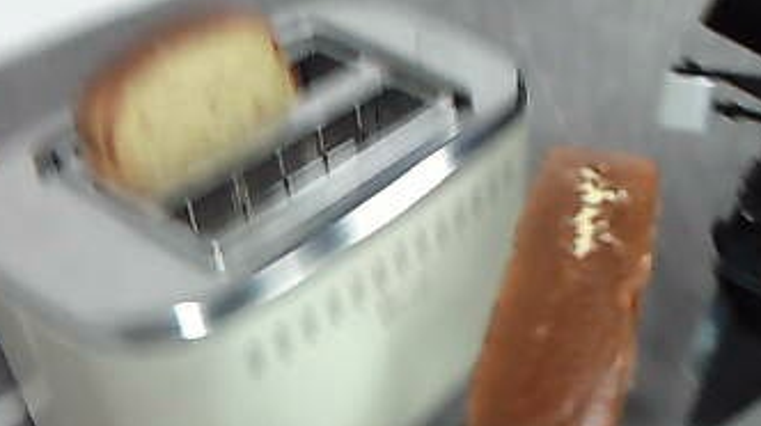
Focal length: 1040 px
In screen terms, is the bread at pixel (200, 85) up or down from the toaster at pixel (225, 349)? up
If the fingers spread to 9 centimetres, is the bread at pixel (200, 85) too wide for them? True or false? false
